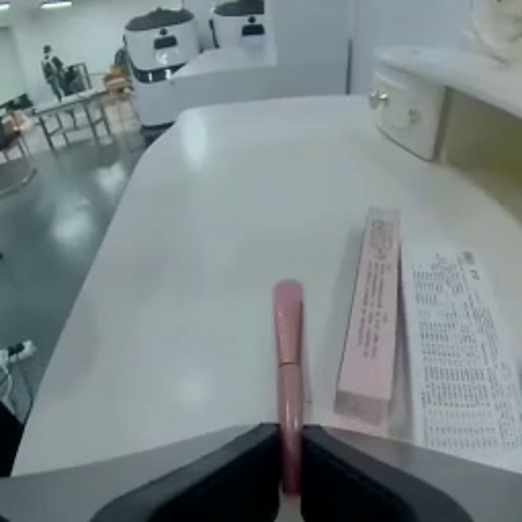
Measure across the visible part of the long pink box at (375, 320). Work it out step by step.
Actual span: about 2.2 cm
Edge pixels: (348, 317), (398, 324)
Span in the image = sqrt((398 - 348)^2 + (324 - 317)^2) = 50 px
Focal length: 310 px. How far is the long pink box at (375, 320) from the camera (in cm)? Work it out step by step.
Depth = focal length * actual span / span in the image = 310 * 2.2 / 50 = 13.6 cm
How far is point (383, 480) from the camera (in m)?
0.069
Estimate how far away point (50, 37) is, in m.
3.014
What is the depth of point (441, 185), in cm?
25.8
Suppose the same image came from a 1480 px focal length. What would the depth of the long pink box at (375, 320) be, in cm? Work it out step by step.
Depth = focal length * actual span / span in the image = 1480 * 2.2 / 50 = 65.1 cm
